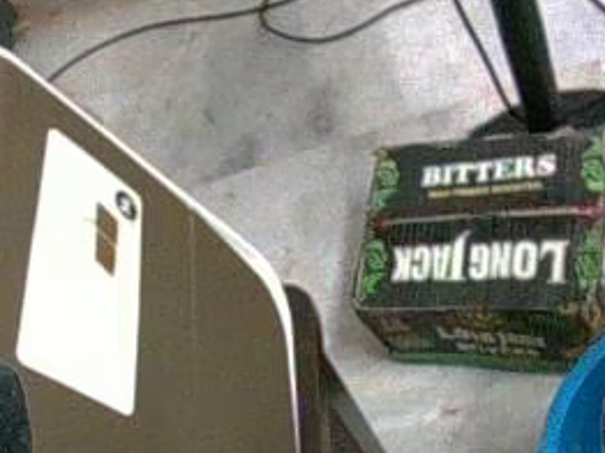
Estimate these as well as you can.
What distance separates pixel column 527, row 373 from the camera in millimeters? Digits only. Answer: 941
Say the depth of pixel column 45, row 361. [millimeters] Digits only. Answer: 289
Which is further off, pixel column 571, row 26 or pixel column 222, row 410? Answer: pixel column 571, row 26
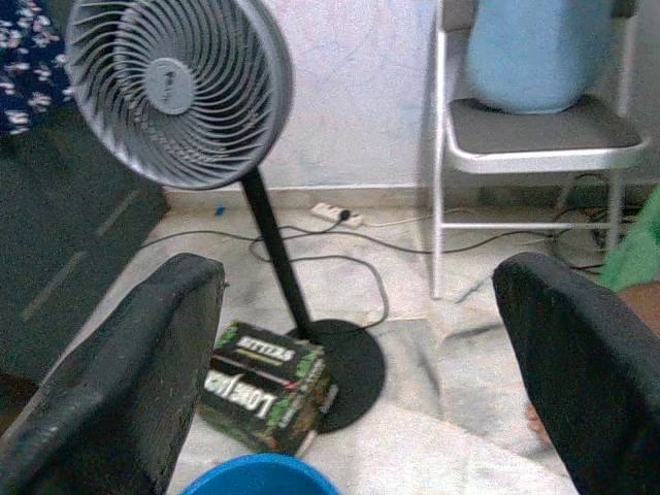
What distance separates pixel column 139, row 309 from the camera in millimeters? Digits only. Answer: 68
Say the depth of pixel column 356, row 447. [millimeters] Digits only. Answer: 783
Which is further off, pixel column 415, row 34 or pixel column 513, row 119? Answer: pixel column 415, row 34
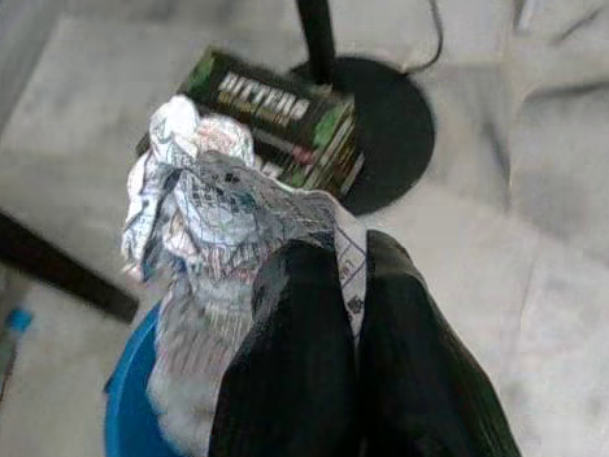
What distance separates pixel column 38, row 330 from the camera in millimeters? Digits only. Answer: 737
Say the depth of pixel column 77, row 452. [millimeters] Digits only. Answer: 670
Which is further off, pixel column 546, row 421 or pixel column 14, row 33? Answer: pixel column 14, row 33
